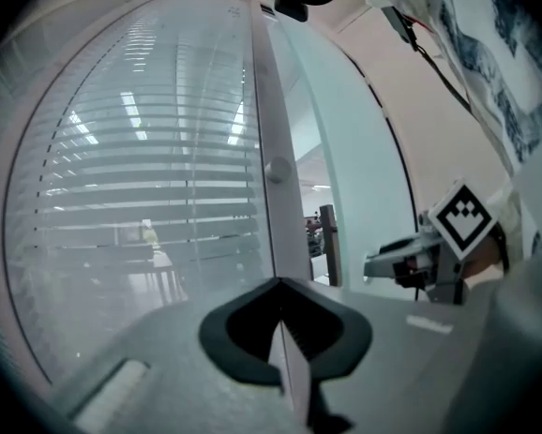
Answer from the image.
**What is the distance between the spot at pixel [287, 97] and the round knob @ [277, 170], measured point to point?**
2772 mm

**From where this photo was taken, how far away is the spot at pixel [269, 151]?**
154 mm

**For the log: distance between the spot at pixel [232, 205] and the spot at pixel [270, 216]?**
41 mm

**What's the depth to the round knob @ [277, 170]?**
149 mm

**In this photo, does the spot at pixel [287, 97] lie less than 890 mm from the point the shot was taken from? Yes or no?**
No

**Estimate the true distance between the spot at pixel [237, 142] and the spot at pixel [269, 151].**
39 mm

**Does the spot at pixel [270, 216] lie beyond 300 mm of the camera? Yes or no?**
No

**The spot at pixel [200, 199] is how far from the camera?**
125 mm

